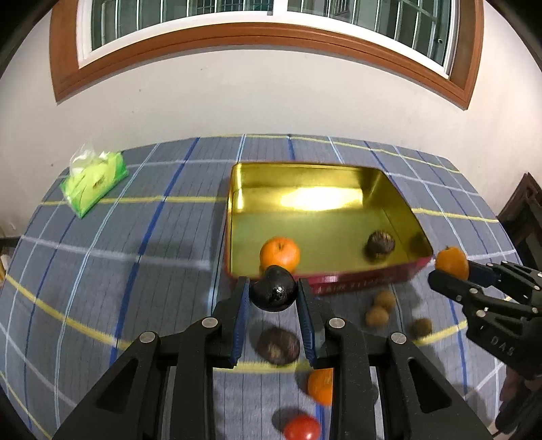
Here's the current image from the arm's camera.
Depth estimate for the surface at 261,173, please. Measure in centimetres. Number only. 29.1
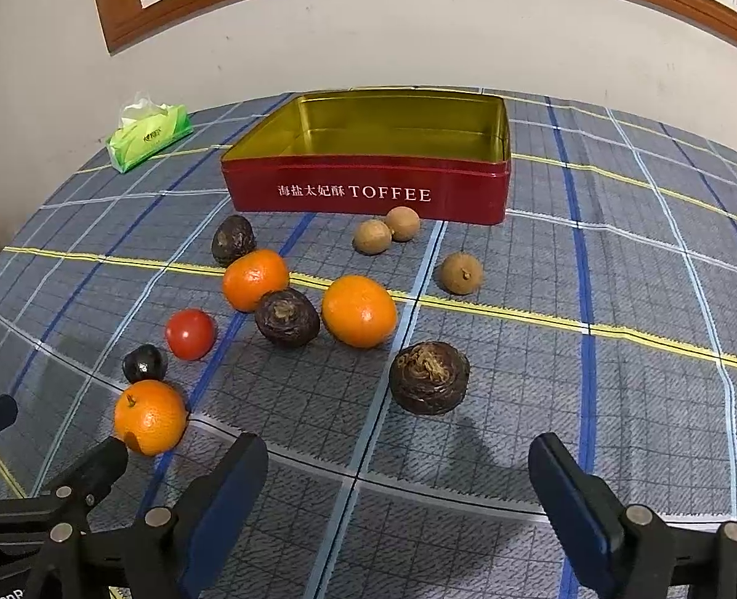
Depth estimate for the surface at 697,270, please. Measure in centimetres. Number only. 21.9
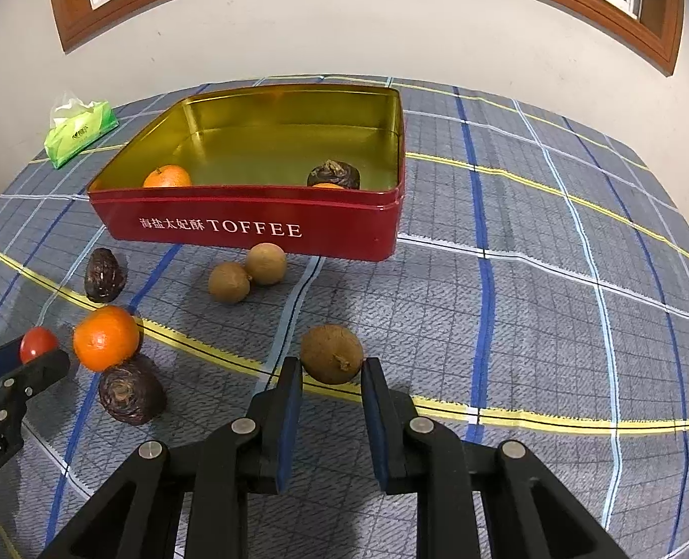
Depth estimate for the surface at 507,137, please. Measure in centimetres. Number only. 30.8
